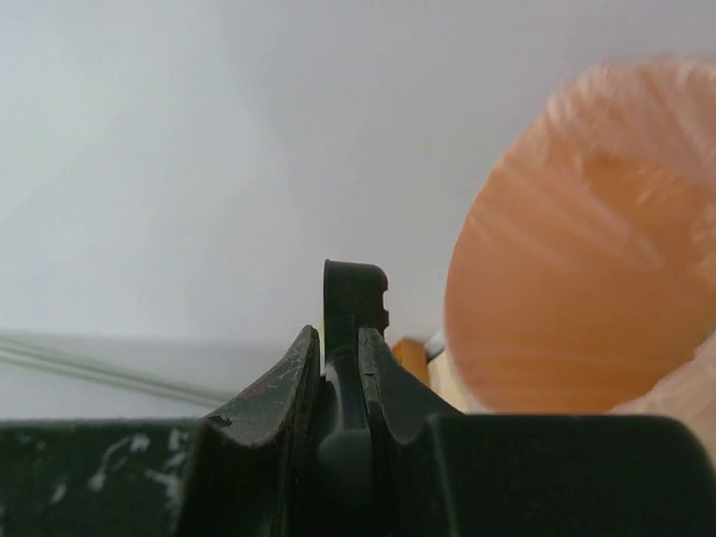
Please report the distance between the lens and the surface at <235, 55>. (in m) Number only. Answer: 0.455
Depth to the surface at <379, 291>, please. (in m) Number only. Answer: 0.190
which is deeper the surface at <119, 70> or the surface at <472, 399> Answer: surface at <119, 70>
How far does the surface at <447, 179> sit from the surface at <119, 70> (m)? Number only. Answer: 0.391
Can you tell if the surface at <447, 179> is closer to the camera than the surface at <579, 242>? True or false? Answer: false
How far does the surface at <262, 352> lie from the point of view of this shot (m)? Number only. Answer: 0.891
